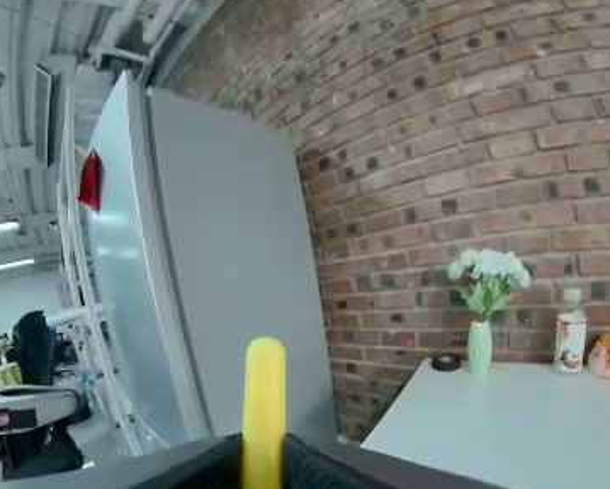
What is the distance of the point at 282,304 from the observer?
2.213 ft

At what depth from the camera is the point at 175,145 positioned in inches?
19.86

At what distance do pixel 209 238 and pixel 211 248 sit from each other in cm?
2.2

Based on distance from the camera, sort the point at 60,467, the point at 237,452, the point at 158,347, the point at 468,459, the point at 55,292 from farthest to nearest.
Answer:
1. the point at 55,292
2. the point at 60,467
3. the point at 158,347
4. the point at 468,459
5. the point at 237,452

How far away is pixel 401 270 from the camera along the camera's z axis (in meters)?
0.74

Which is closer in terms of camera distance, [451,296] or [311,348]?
[451,296]

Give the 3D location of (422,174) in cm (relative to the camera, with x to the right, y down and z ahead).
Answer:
(31.9, -20.0, 70.6)

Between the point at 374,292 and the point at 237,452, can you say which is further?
the point at 374,292

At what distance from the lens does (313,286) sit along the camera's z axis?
2.676 feet

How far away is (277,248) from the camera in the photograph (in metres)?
0.70

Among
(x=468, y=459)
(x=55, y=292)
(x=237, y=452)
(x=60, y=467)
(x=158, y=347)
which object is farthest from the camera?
(x=55, y=292)

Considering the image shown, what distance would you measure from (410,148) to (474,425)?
0.68 meters

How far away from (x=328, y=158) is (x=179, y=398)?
817 mm

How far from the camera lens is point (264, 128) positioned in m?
0.78

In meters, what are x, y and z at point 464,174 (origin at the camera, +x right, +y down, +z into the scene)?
(0.408, -0.195, 0.640)

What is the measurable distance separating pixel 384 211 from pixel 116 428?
2.17 meters

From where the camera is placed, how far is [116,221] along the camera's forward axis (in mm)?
479

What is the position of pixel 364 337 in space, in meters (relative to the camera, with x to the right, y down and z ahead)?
(0.204, 0.297, 0.808)

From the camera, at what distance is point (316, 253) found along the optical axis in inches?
36.18

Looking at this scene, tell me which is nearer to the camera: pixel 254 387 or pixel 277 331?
pixel 254 387

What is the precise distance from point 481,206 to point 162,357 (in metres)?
0.81

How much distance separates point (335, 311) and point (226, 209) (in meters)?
0.52

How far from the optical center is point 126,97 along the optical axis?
0.43 meters
